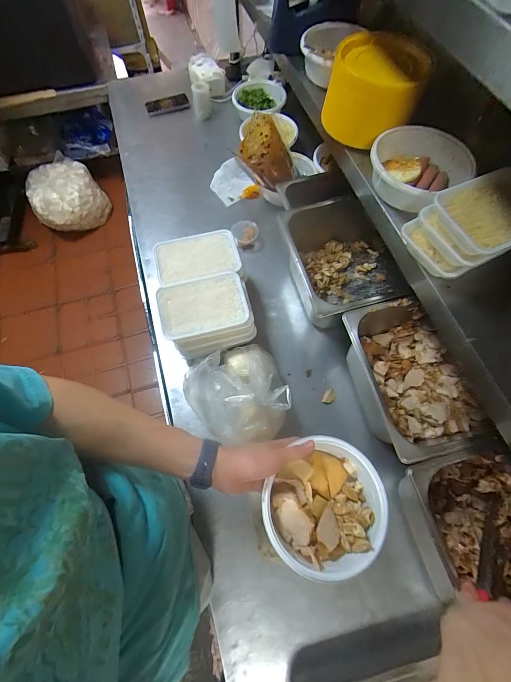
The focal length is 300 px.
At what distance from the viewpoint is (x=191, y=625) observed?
1.311 feet

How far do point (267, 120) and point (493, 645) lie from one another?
98.6 centimetres

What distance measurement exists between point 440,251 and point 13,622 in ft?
1.926

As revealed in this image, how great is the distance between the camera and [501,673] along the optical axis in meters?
0.265

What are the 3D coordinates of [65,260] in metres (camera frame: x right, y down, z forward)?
(-1.217, -0.519, 1.924)

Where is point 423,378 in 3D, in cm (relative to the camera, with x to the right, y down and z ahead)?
(33.2, 7.5, 59.2)

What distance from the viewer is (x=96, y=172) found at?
2041mm

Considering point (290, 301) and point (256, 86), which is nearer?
point (290, 301)

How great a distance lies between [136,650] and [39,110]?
2.396m

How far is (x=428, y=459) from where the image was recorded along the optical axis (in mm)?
451

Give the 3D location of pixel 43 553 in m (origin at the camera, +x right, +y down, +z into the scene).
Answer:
(-0.156, 0.156, 0.220)

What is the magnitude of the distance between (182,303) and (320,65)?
0.569 metres

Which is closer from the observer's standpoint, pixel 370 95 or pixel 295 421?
pixel 370 95

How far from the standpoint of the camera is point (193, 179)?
3.089 feet

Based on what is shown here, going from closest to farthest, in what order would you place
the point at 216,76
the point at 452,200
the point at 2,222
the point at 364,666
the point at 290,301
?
the point at 452,200 < the point at 364,666 < the point at 290,301 < the point at 216,76 < the point at 2,222

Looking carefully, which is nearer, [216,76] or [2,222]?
[216,76]

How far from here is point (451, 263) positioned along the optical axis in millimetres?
447

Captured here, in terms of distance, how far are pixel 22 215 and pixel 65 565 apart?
2.257 m

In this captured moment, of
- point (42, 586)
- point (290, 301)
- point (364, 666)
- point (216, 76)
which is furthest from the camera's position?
point (216, 76)

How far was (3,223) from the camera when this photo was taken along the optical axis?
1.834 meters

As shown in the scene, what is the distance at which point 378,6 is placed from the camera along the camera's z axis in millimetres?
703

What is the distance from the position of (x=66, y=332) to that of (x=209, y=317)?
1.407 metres

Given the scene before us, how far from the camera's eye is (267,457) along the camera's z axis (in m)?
0.389
